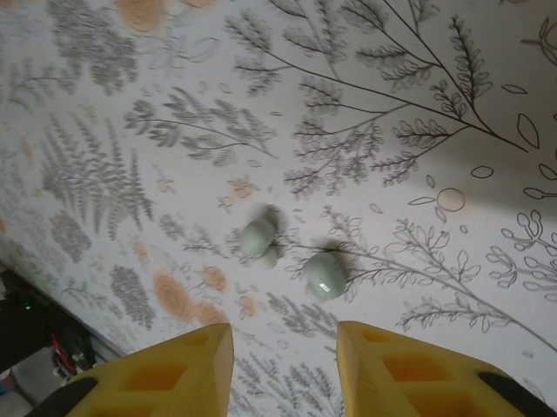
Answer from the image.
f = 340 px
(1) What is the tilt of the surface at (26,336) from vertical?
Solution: 9°
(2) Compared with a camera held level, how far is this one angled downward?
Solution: 50°
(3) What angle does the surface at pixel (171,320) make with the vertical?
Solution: 90°
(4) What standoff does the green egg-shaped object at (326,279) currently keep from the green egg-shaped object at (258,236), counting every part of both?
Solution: 2 cm
